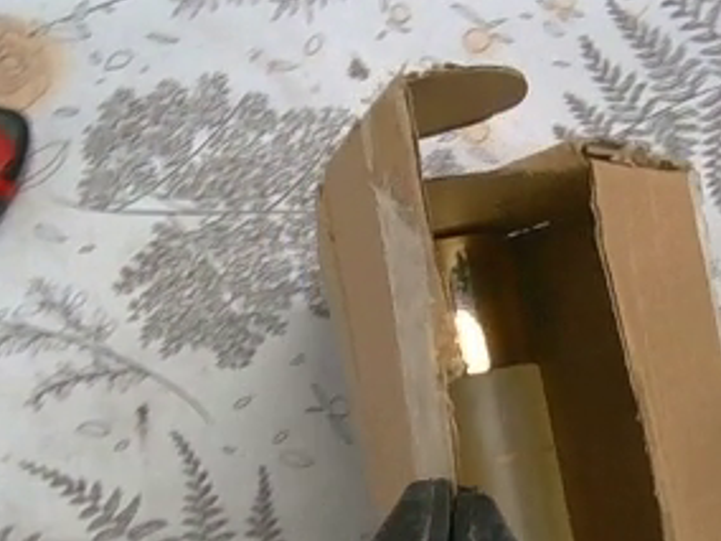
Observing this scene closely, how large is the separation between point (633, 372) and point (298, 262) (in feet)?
0.421

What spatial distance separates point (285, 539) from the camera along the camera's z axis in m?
0.299

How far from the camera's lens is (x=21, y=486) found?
11.57 inches

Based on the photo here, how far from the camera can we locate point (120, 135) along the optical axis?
12.42 inches

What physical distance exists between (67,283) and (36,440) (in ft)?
0.155

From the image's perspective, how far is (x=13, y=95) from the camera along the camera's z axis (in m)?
0.314

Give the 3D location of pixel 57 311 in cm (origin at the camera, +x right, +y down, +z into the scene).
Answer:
(-8.9, 1.3, 30.4)

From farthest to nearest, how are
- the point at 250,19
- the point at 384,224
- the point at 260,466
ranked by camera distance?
the point at 250,19
the point at 260,466
the point at 384,224

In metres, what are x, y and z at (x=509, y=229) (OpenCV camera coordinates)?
(0.040, -0.011, 0.268)

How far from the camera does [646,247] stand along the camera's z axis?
0.757ft

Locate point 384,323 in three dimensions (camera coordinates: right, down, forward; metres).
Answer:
(0.004, 0.009, 0.160)

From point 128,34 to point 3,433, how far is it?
0.125 m

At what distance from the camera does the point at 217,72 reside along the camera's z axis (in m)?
0.323

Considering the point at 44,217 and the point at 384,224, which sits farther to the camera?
the point at 44,217

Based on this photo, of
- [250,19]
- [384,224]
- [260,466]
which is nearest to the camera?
[384,224]

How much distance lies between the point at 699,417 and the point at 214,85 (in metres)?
0.180

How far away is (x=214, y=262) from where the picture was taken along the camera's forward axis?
0.312m

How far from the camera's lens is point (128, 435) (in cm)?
30.0

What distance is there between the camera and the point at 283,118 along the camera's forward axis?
32.3 cm

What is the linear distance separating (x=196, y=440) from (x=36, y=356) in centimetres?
5.2

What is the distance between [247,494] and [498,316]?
0.096m

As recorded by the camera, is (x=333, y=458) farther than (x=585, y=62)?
No
